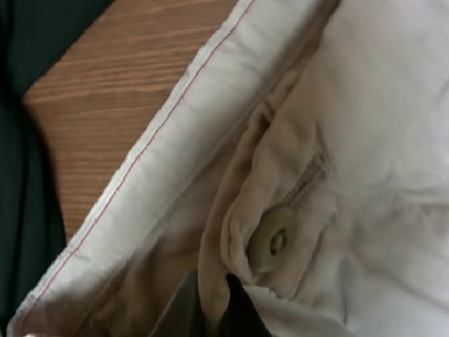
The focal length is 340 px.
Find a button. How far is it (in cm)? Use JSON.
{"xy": [272, 238], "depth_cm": 18.0}
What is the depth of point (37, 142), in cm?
21.1
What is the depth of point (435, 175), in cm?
16.2
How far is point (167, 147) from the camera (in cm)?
19.1
